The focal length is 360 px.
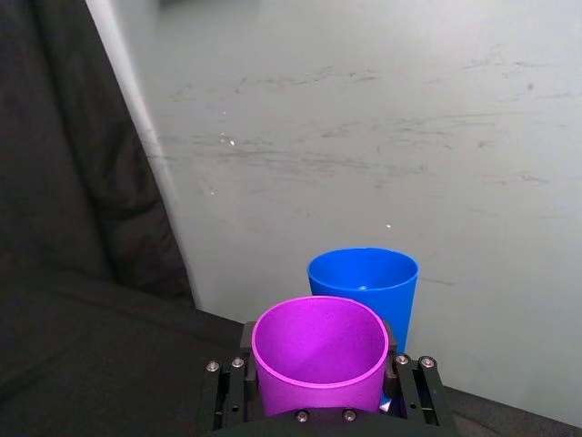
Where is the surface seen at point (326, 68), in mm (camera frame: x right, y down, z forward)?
(58, -237, 563)

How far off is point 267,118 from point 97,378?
479 millimetres

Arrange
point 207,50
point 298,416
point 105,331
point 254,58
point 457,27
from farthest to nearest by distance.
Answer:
point 207,50 > point 254,58 > point 105,331 > point 457,27 > point 298,416

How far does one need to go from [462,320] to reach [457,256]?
12.0 cm

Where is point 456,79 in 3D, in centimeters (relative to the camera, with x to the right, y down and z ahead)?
(22.1, -18.4, 47.1)

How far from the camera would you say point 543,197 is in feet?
1.526

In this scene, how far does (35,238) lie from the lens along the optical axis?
0.702 m

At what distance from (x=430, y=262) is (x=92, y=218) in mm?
680

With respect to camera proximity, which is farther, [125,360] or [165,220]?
[165,220]

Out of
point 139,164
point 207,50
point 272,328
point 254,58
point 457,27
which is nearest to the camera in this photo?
point 272,328

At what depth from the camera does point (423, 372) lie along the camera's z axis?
0.134 metres

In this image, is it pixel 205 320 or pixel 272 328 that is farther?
pixel 205 320

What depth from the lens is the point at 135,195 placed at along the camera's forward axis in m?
0.833

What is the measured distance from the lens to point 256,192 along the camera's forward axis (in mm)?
738

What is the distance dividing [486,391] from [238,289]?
55.6 centimetres

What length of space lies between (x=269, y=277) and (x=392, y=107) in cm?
45.5

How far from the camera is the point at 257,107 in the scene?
66.1cm

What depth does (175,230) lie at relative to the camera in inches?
37.16

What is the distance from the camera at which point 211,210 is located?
837 millimetres

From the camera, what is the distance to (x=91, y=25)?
717mm

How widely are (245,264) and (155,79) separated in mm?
457

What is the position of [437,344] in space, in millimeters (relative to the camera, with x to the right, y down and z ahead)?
(264, 225, 637)

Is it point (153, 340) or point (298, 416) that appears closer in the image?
point (298, 416)
